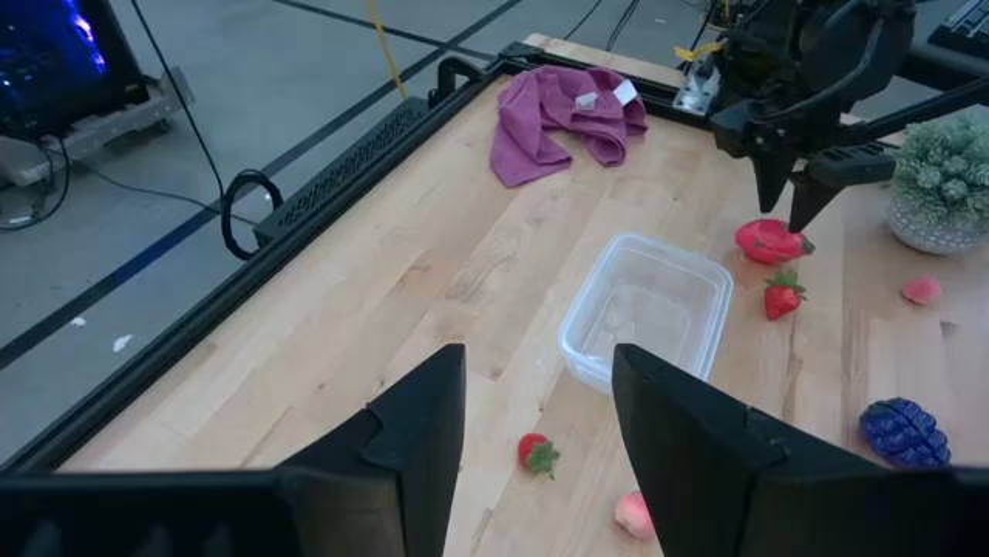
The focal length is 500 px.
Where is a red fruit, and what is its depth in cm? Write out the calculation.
Location: (770, 245)
Edges: (774, 220), (774, 263)
Apparent size = 263 - 220 = 43 px
Real size ≈ 4.7 cm
Depth = focal length * real size / apparent size = 500 * 4.7 / 43 = 54.7 cm
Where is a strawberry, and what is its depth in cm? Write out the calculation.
Location: (784, 293)
Edges: (773, 277), (790, 311)
Apparent size = sqrt((790 - 773)^2 + (311 - 277)^2) = 38 px
Real size ≈ 3.8 cm
Depth = focal length * real size / apparent size = 500 * 3.8 / 38 = 50.0 cm
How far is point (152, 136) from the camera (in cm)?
209.1
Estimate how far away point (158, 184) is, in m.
1.900
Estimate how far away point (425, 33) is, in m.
2.822
